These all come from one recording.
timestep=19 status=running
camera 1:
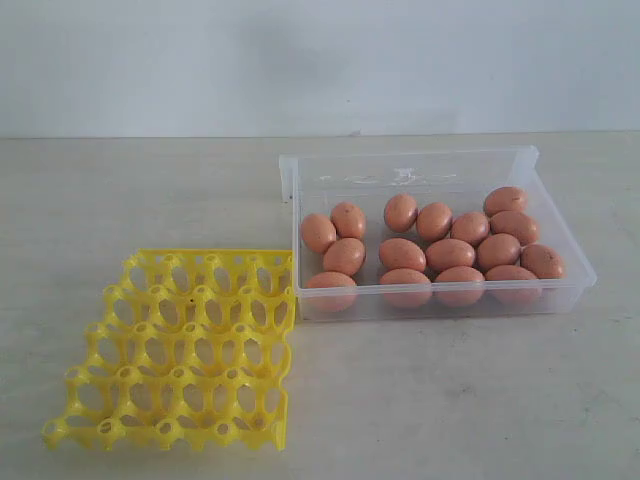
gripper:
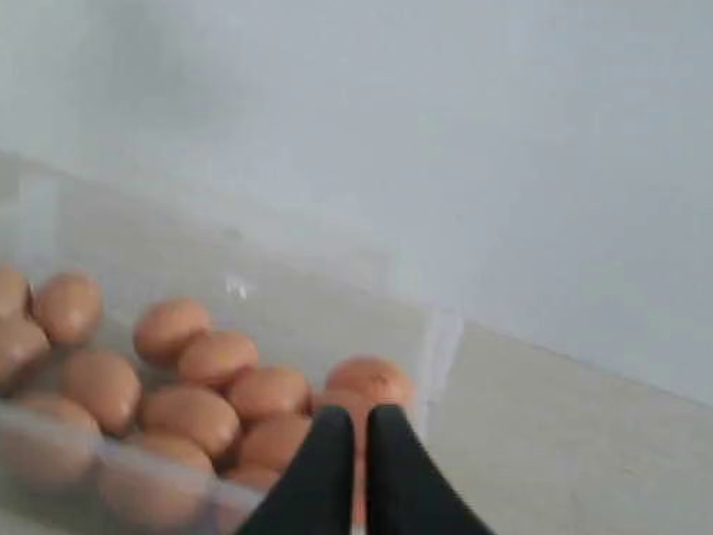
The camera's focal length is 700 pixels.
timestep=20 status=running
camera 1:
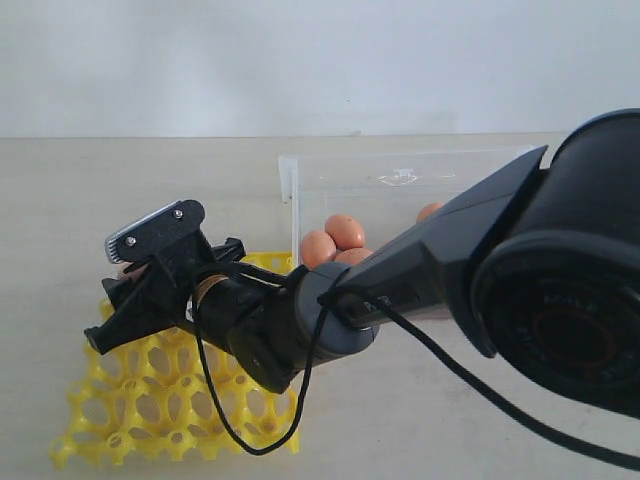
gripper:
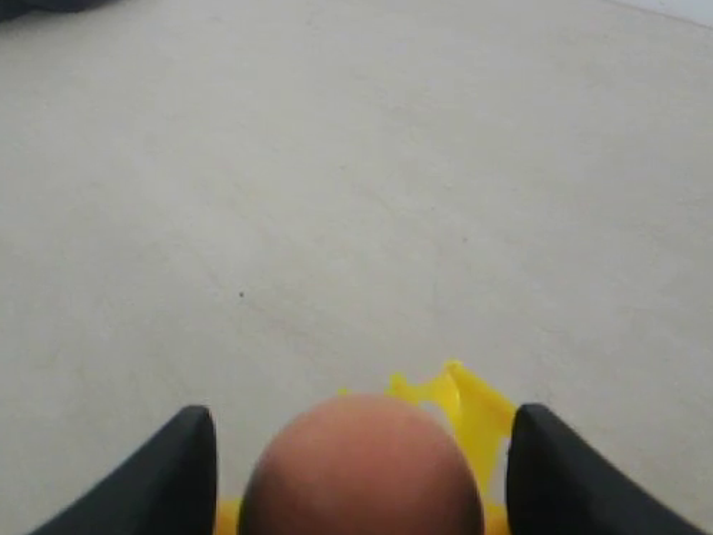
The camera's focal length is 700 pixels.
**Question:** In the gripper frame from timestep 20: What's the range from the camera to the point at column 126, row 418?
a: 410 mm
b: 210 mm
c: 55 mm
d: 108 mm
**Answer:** b

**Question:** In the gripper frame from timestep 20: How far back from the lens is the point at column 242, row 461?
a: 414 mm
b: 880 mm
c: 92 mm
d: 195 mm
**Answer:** d

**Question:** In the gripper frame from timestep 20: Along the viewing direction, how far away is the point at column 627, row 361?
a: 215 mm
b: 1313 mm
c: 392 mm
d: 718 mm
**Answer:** a

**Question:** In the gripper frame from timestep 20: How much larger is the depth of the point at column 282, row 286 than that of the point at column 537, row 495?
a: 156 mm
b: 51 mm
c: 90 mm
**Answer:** a

